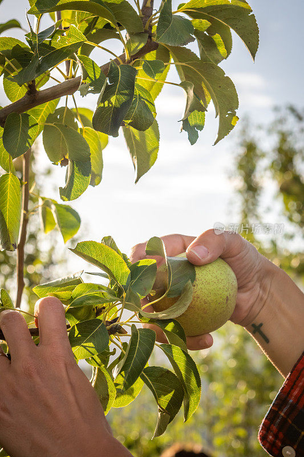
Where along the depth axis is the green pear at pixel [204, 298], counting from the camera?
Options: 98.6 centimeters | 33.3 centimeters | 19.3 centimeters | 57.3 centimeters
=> 57.3 centimeters
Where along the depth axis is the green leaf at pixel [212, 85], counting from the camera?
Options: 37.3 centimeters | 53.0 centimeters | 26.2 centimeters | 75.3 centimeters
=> 53.0 centimeters
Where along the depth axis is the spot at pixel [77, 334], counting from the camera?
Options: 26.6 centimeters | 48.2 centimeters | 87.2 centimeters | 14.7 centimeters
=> 48.2 centimeters
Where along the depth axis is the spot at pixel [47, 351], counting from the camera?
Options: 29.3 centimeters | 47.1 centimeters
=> 47.1 centimeters
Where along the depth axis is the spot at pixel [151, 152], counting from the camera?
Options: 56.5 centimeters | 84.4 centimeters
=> 56.5 centimeters
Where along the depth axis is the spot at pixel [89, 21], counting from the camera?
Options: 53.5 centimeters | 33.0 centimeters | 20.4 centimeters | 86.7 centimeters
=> 53.5 centimeters
